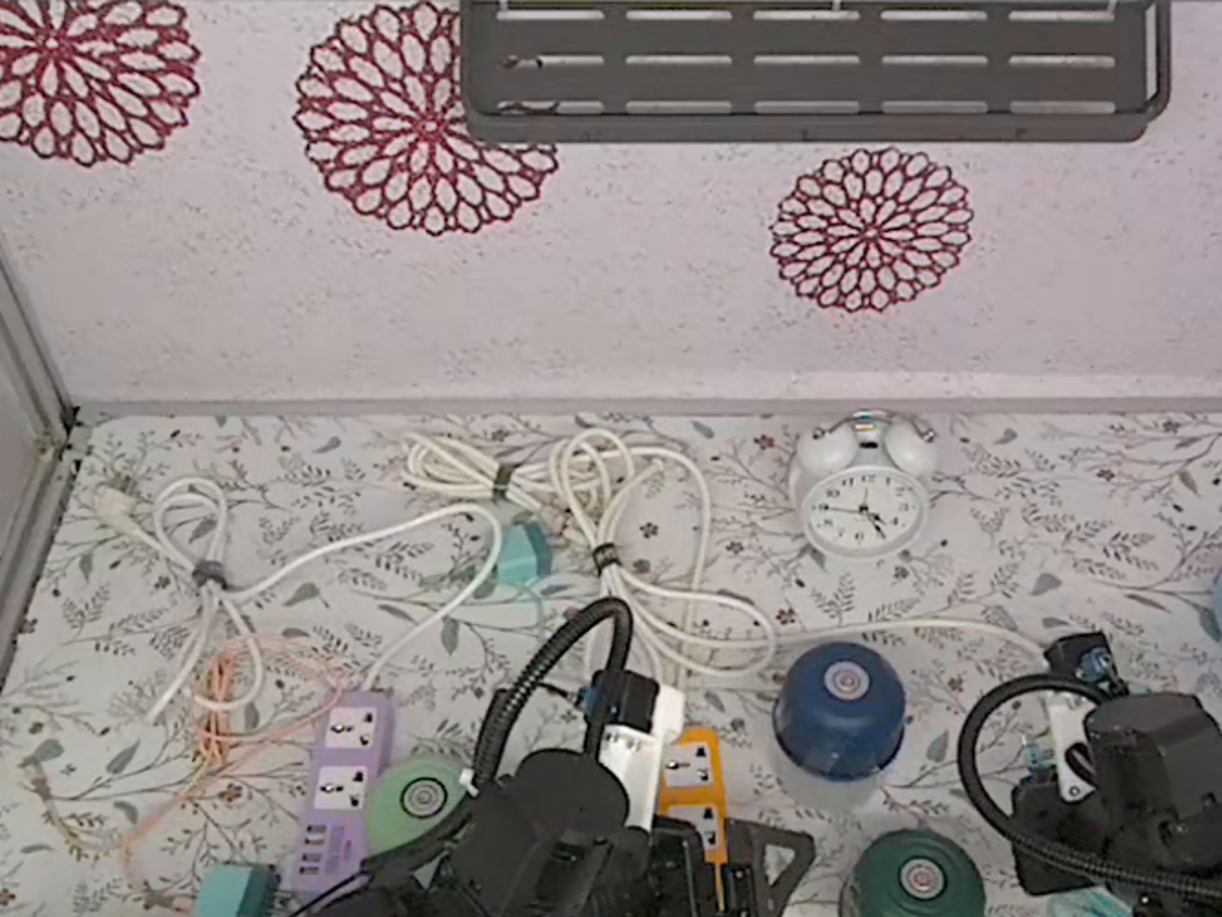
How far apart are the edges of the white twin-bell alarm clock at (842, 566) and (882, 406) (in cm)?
13.6
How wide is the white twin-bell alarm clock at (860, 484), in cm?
11.5
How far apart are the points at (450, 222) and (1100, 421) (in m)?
0.607
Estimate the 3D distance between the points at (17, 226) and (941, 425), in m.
0.811
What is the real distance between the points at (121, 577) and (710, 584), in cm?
48.7
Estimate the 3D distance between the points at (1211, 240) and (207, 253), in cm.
84.9
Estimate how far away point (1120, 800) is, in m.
0.695
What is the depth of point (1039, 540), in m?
1.149
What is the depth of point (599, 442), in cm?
116.8
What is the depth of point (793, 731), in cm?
93.3
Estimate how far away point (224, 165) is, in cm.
108.4
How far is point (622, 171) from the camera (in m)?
1.101
